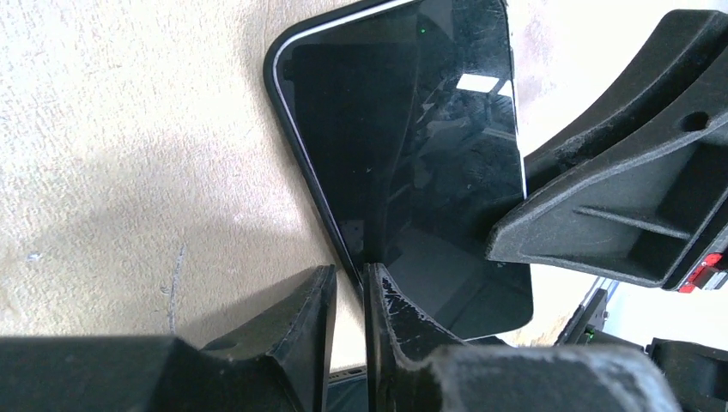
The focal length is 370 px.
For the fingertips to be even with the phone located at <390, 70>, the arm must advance 3.7 cm.
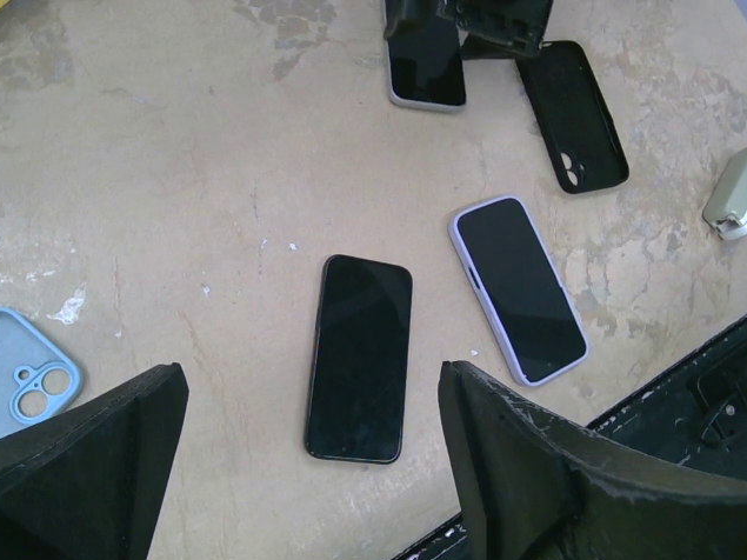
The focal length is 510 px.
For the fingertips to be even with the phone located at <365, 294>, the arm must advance 16.9 cm.
